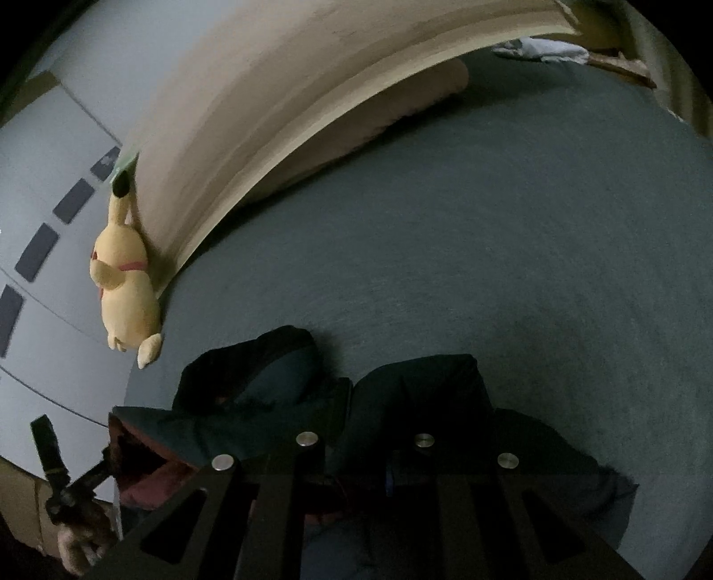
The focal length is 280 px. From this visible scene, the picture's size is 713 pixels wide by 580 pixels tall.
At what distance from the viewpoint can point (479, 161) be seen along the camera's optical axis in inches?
9.69

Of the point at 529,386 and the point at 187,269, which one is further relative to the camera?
the point at 187,269

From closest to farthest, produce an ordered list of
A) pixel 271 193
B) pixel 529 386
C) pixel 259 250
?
1. pixel 529 386
2. pixel 259 250
3. pixel 271 193

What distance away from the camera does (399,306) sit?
0.207m

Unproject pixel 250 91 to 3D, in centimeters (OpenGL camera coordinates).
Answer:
(-14.6, 28.6, -24.5)

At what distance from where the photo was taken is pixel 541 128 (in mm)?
227

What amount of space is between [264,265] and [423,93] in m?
0.335

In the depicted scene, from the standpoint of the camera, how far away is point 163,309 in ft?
1.605

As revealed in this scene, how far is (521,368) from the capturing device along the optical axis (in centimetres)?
14.3

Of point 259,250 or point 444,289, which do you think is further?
point 259,250

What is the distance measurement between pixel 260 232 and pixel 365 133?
22.2 centimetres

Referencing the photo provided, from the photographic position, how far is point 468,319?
176mm

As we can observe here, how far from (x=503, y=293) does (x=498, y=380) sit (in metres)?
0.061

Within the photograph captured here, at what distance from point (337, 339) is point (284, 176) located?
1.042 feet

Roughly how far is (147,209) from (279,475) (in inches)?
22.97

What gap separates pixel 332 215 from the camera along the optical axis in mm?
315

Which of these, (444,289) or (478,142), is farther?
(478,142)

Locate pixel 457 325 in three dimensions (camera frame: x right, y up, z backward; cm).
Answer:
(6.3, -0.9, -17.7)

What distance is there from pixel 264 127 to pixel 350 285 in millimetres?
263

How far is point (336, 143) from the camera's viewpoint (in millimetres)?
355

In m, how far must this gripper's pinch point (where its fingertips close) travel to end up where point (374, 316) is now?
0.092

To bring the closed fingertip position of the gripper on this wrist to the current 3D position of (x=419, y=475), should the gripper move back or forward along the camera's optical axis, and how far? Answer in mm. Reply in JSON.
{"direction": "back", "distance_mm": 58}

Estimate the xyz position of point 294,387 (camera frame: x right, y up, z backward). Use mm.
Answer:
(-46, -50, -175)

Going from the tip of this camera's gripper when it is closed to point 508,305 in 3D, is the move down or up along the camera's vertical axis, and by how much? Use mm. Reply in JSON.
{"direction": "up", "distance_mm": 41}

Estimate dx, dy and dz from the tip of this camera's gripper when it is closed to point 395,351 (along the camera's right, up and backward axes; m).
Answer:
(0.022, 0.009, -0.061)

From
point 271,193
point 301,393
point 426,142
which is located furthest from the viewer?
point 271,193

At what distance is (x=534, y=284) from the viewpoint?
162 millimetres
